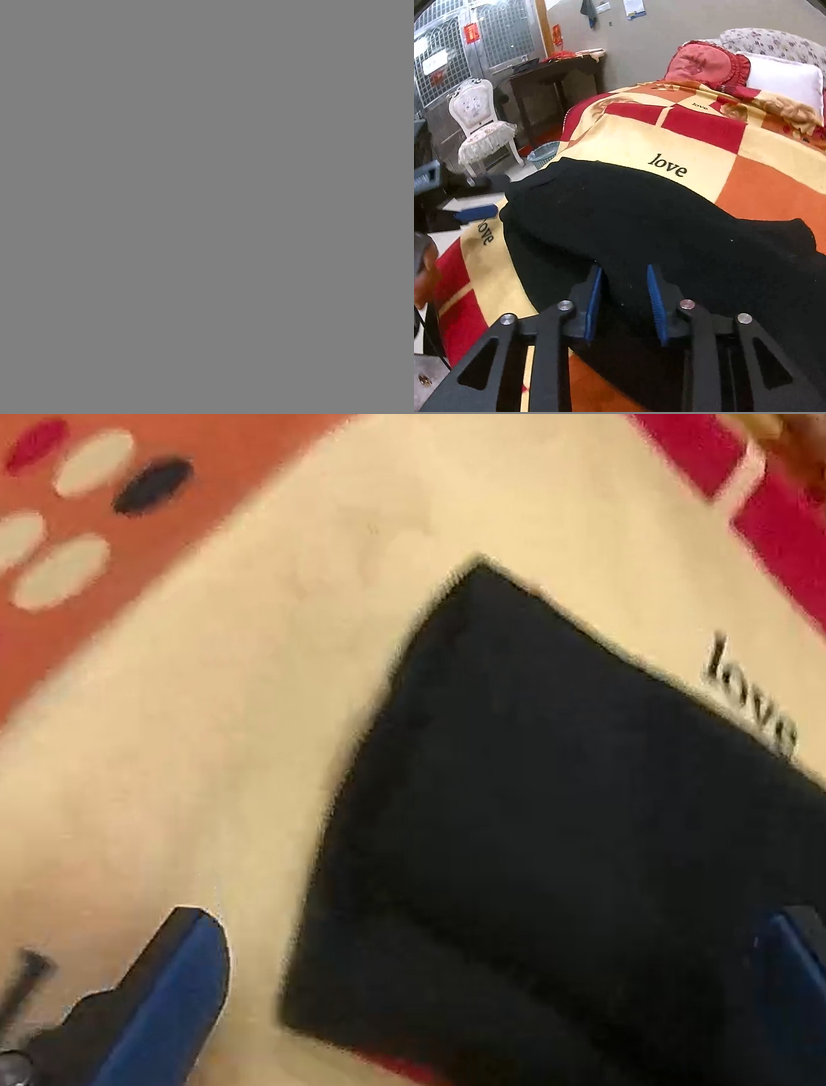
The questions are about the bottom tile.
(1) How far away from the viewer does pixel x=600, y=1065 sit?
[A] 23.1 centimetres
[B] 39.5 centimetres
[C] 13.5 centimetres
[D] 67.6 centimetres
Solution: C
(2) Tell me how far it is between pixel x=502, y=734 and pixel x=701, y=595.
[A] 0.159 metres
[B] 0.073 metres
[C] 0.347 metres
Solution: A
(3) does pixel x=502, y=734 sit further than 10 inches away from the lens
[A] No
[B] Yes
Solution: A
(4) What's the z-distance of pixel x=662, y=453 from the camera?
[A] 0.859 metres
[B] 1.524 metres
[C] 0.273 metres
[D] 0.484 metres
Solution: C
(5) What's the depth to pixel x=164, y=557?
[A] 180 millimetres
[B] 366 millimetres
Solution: A
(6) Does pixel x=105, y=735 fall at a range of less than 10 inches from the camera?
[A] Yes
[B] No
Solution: A
